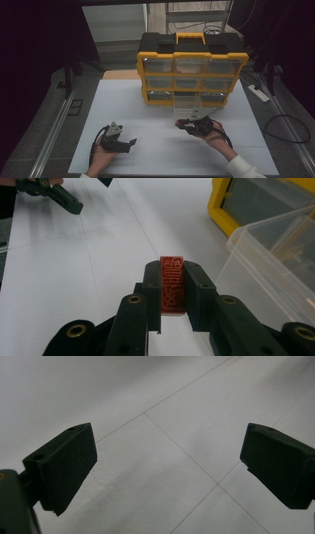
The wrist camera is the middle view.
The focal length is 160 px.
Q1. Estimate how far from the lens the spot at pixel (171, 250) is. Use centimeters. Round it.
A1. 25 centimeters

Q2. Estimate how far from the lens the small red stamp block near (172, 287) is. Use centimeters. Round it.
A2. 9 centimeters

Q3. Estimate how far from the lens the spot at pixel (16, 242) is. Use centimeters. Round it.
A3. 24 centimeters

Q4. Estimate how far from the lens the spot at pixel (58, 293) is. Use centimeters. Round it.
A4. 20 centimeters

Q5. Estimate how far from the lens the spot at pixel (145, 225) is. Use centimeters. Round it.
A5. 28 centimeters

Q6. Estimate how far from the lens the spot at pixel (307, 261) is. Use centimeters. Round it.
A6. 15 centimeters

